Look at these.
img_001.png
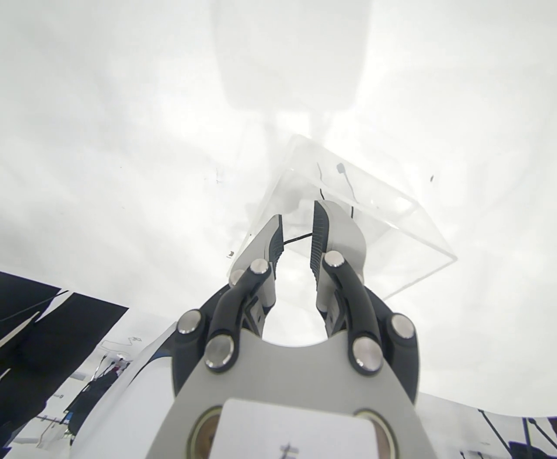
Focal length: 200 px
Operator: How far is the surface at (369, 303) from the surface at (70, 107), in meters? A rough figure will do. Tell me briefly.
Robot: My estimate is 0.20 meters.
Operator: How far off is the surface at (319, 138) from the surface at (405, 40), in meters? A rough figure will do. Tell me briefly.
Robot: They're about 0.05 meters apart.
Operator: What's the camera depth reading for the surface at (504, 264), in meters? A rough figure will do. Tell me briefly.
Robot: I'd say 0.14 meters.
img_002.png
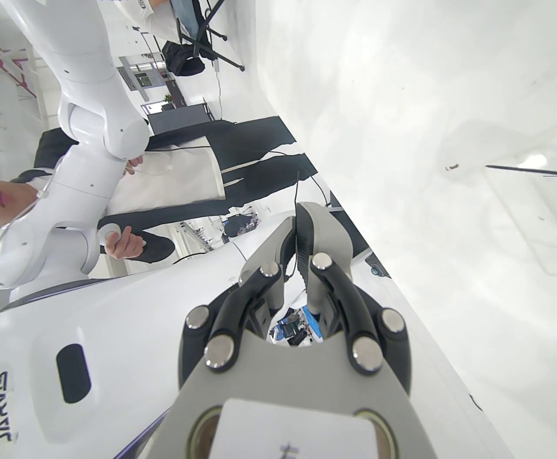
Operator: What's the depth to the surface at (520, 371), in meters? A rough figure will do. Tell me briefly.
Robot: 0.21 meters from the camera.
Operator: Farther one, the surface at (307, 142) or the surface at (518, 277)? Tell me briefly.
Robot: The surface at (307, 142).
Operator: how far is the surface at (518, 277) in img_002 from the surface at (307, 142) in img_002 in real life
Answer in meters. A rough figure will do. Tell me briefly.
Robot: Best guess: 0.36 meters.
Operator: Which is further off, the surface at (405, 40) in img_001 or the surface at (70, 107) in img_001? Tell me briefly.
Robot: That's the surface at (70, 107) in img_001.
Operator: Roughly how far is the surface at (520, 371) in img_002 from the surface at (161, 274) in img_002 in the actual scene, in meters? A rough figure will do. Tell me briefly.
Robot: Approximately 0.53 meters.
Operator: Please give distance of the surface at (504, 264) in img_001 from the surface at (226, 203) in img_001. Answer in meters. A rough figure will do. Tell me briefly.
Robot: Straight line: 0.21 meters.
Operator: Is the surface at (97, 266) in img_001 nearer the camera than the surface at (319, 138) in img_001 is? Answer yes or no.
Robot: no
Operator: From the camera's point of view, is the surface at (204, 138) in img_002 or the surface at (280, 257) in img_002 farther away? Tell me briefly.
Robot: The surface at (204, 138) in img_002 is further away.
